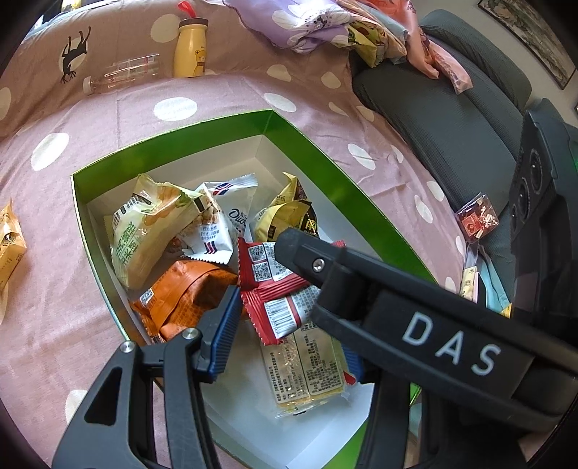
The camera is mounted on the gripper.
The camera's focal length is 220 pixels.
Along the viewing direction, how far away is point (264, 315)?
0.107 m.

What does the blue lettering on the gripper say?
The lettering is white, not blue; it reads "DAS".

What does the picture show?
A black robot gripper reaches into a green-rimmed container of crumpled snack packets on a table with a pink spotted cover.

At what distance from the camera does point (369, 110) appear?
0.589 m.

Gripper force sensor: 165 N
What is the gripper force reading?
165 N

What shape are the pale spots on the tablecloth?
They are round to oval.

Can you tell me whether point (303, 332) or point (289, 302) is closer to the camera?
Point (289, 302).

